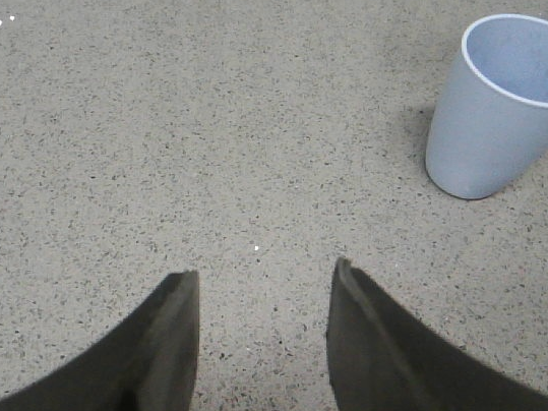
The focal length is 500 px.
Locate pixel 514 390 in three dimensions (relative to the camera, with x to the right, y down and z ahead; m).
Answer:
(0.033, 0.025, 0.071)

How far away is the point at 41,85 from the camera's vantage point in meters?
0.38

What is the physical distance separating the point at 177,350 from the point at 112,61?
1.167ft

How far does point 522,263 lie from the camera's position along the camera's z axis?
0.33m

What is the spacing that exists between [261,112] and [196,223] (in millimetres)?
110

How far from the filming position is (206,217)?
326 mm

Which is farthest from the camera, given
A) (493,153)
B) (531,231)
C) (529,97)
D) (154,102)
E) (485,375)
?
(154,102)

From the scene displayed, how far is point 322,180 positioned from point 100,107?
0.577 ft

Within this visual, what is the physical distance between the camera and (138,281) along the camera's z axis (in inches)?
11.73

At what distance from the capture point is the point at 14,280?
0.958ft

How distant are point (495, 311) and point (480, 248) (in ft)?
0.14

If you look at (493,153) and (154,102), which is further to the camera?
(154,102)

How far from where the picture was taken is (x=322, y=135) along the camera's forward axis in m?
0.37

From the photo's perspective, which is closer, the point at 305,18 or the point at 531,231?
the point at 531,231

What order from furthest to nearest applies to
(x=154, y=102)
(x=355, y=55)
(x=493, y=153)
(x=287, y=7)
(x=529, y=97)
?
(x=287, y=7), (x=355, y=55), (x=154, y=102), (x=529, y=97), (x=493, y=153)

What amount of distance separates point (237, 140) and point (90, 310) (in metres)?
0.15

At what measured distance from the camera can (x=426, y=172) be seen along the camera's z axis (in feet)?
1.19

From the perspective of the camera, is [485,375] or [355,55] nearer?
[485,375]

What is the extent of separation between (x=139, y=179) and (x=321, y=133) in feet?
0.45

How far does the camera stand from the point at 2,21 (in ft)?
1.37

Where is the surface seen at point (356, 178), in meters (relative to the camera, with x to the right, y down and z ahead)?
(0.058, -0.019, 0.353)

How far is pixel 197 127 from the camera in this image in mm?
368

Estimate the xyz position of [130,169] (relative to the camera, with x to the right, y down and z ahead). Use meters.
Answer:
(-0.099, -0.025, 0.343)
